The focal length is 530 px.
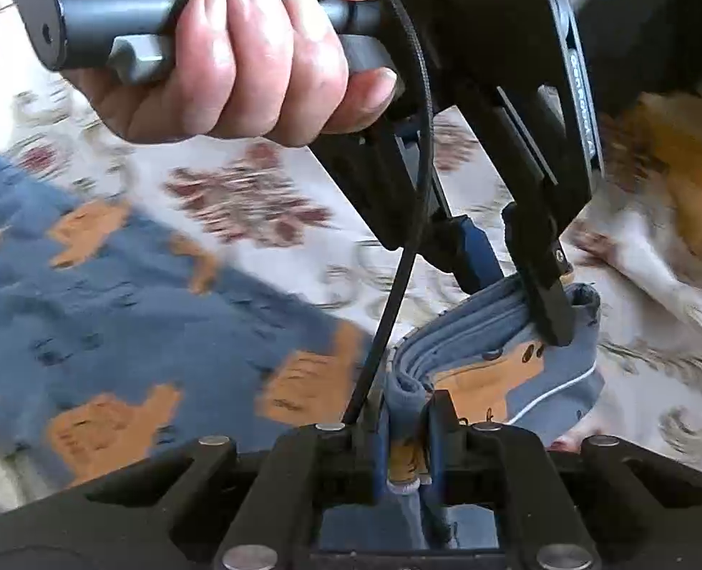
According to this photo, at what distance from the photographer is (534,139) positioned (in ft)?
0.549

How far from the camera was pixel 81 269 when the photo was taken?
0.302 meters

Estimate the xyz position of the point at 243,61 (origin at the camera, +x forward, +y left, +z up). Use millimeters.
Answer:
(141, 32, 63)

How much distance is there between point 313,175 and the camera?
0.535m

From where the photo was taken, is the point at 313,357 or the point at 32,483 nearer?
the point at 32,483

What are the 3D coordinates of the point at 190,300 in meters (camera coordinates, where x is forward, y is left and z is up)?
(0.313, 0.097, -0.009)

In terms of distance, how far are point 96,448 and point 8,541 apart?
168 mm

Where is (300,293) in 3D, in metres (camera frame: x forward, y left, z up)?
(0.368, 0.035, -0.006)

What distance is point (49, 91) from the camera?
1.469 feet

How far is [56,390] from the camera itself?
0.720ft

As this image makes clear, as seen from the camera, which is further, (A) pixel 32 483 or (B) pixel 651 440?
(B) pixel 651 440

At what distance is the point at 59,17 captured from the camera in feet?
0.350

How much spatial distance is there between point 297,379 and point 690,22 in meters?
0.621

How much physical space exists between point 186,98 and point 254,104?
2.1cm

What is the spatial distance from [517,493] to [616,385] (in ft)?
1.129

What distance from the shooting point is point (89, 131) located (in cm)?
45.1

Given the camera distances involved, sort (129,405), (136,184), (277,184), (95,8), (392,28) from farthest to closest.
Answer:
(277,184), (136,184), (129,405), (392,28), (95,8)

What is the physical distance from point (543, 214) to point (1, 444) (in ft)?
0.763

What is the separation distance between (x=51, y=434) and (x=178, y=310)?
0.119 m

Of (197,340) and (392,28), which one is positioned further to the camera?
(197,340)

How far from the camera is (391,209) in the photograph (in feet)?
0.738

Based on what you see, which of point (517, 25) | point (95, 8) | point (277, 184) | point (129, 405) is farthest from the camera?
point (277, 184)

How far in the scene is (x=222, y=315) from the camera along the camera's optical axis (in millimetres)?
313
